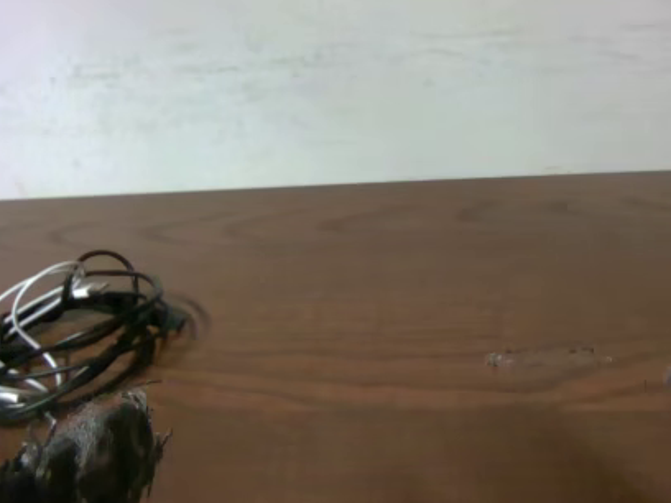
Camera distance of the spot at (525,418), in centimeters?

The spot at (525,418) sits 29.7 centimeters from the camera.

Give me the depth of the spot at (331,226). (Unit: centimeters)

The spot at (331,226) has a depth from the camera of 54.9 centimeters.

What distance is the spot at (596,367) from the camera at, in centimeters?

The range from the camera to the spot at (596,367) is 32.2 centimeters.

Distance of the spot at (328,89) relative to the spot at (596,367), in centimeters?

The spot at (596,367) and the spot at (328,89) sit about 40.2 centimeters from each other.

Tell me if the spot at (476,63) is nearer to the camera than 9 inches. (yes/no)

No.

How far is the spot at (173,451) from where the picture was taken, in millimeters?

The spot at (173,451) has a depth from the camera of 326 millimeters.

